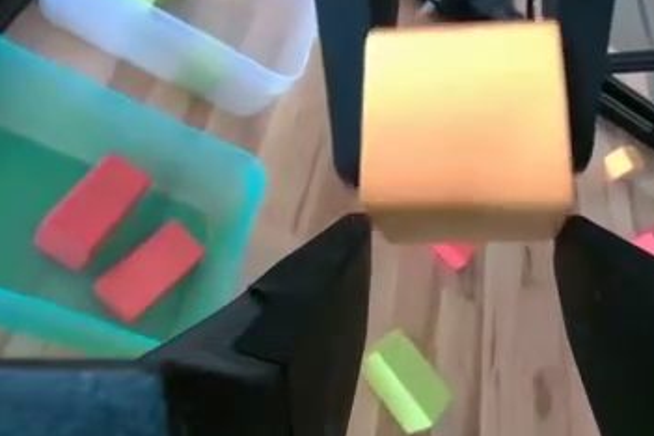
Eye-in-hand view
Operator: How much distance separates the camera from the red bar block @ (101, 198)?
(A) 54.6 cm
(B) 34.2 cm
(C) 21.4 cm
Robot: (B)
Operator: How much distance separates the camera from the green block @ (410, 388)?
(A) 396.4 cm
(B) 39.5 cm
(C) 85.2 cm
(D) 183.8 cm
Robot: (B)
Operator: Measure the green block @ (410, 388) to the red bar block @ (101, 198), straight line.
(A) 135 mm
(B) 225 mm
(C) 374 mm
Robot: (B)
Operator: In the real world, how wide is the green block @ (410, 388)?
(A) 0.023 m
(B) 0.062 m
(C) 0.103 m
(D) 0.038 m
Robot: (D)
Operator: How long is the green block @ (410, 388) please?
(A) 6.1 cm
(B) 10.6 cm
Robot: (A)
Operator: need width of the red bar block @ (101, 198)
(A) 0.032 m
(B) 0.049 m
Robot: (A)
